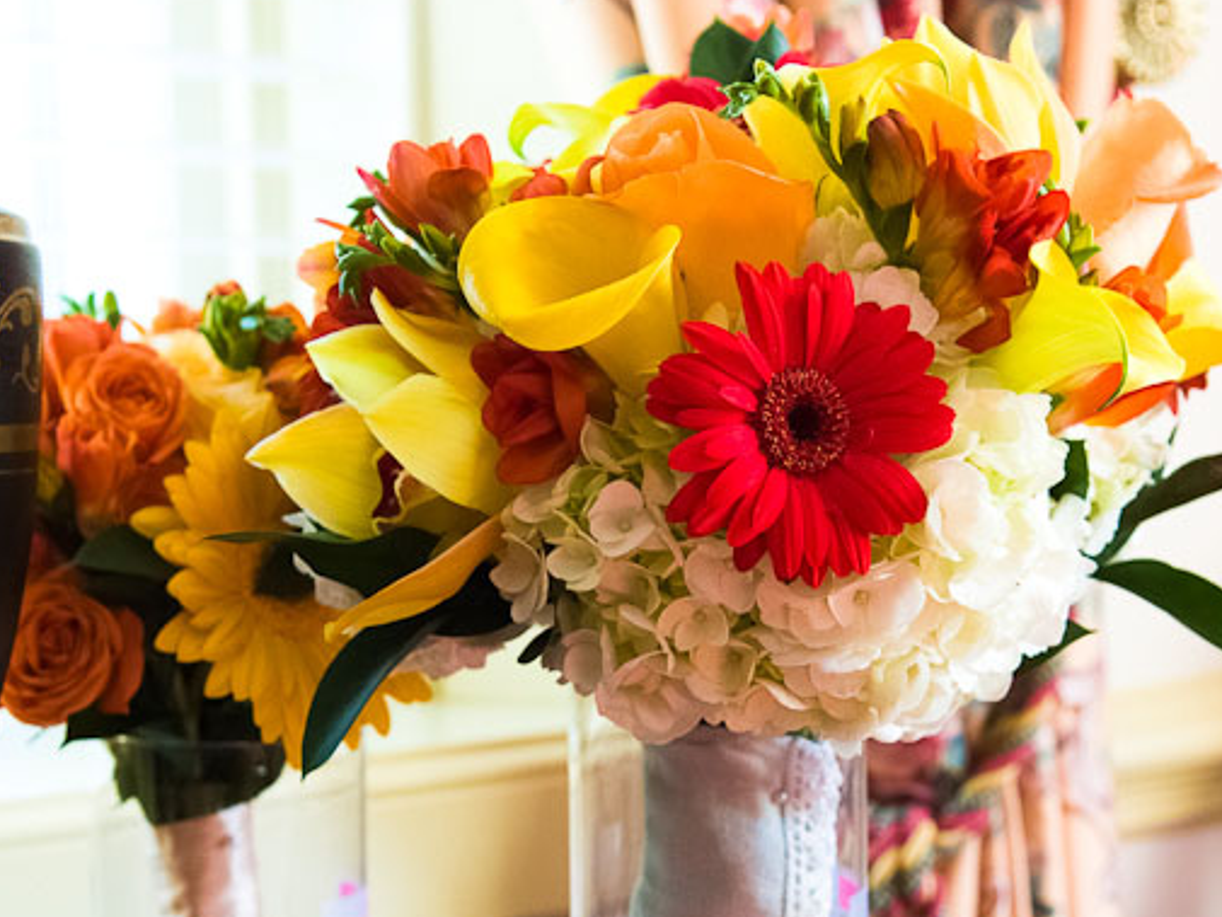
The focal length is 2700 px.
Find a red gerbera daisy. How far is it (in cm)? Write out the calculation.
Location: (802, 424)
Edge pixels: (785, 579), (816, 264)
Size in pixels = √((816 − 785)² + (579 − 264)²) = 317 px
Actual size ≈ 8.8 cm
Distance from the camera = focal length × actual size / size in pixels = 2700 × 8.8 / 317 = 75.0 cm
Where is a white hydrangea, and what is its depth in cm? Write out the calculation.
Location: (828, 630)
Edge pixels: (514, 610), (1162, 456)
Size in pixels = √((1162 − 514)² + (610 − 456)²) = 666 px
Actual size ≈ 19.4 cm
Distance from the camera = focal length × actual size / size in pixels = 2700 × 19.4 / 666 = 78.6 cm
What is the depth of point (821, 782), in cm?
88.8
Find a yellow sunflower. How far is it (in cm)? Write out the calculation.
Location: (248, 586)
Edge pixels: (194, 441), (296, 765)
Size in pixels = √((296 − 194)² + (765 − 441)²) = 340 px
Actual size ≈ 11.5 cm
Distance from the camera = focal length × actual size / size in pixels = 2700 × 11.5 / 340 = 91.3 cm
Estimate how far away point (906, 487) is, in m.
0.751
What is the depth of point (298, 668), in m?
0.921
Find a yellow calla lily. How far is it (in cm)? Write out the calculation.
Location: (577, 281)
Edge pixels: (468, 235), (678, 323)
Size in pixels = √((678 − 468)² + (323 − 235)²) = 228 px
Actual size ≈ 6.6 cm
Distance from the camera = focal length × actual size / size in pixels = 2700 × 6.6 / 228 = 78.2 cm
